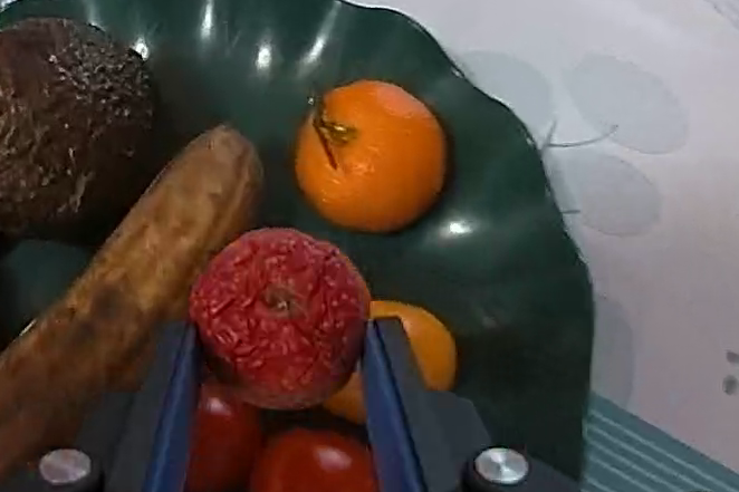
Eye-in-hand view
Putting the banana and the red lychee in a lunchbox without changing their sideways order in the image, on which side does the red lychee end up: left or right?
right
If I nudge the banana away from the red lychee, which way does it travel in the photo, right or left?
left
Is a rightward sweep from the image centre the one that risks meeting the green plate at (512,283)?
yes
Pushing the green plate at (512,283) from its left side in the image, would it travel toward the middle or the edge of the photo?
the edge
